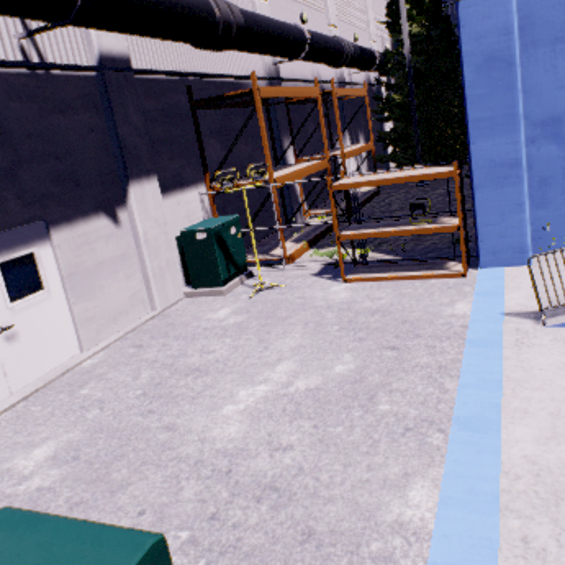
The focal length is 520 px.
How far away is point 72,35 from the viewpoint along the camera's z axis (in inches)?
379

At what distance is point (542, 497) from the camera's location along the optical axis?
4.45 meters

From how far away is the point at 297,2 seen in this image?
19927 mm

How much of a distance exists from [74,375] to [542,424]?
7.08 metres

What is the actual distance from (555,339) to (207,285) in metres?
7.43

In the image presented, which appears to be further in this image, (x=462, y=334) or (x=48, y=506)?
(x=462, y=334)

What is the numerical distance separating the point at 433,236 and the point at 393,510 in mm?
10107

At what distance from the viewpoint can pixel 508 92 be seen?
922 centimetres

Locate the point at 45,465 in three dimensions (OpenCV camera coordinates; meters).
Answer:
(-2.80, 2.15, 6.44)

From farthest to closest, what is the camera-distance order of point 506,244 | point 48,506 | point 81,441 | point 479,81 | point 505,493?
point 506,244 > point 479,81 > point 81,441 > point 48,506 > point 505,493

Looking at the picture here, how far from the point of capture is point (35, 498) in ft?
19.2

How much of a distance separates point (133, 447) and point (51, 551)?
3.23 m

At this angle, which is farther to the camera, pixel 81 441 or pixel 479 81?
pixel 479 81

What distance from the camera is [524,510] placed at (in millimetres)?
4353

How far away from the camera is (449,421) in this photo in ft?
19.0

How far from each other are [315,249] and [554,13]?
7381mm

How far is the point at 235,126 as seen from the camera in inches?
594

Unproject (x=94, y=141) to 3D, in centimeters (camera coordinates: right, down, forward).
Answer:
(-361, -273, 1006)

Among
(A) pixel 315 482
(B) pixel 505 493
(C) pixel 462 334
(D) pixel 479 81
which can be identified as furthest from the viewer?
(D) pixel 479 81

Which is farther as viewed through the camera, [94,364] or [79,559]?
[94,364]

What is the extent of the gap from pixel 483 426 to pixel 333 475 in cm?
167

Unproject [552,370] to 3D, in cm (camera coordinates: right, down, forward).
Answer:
(327, 105, 630)

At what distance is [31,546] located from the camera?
11.0 feet
